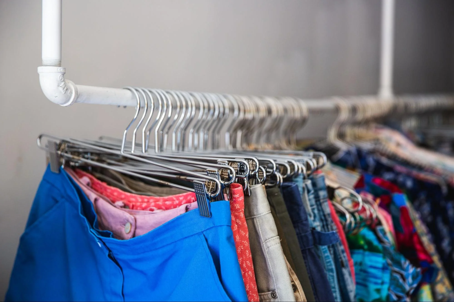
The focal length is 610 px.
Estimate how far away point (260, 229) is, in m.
1.054
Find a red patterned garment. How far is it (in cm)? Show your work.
Position in the image: (189, 199)
Endpoints: (75, 169), (250, 248)
Size in the image = sqrt((250 - 75)**2 + (248 - 169)**2) = 192 px
True size ~ 32.3 cm
Depth = focal length * true size / size in the image = 610 * 32.3 / 192 = 102.6 cm
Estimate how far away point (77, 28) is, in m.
1.443
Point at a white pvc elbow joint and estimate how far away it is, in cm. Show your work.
Position in the image: (57, 85)
Endpoints: (40, 66), (72, 103)
Size in the image = sqrt((72 - 40)**2 + (103 - 66)**2) = 49 px
True size ~ 8.5 cm
Depth = focal length * true size / size in the image = 610 * 8.5 / 49 = 105.8 cm
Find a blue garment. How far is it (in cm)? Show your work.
Position in the image: (324, 228)
Endpoints: (310, 180), (338, 300)
Size in the image = sqrt((338 - 310)**2 + (300 - 180)**2) = 123 px
True size ~ 24.4 cm
Depth = focal length * true size / size in the image = 610 * 24.4 / 123 = 121.0 cm
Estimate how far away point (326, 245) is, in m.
1.175
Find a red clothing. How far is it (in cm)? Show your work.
Position in the image: (136, 198)
Endpoints: (77, 175), (195, 200)
Size in the image = sqrt((195 - 77)**2 + (200 - 175)**2) = 121 px
True size ~ 22.9 cm
Depth = focal length * true size / size in the image = 610 * 22.9 / 121 = 115.4 cm
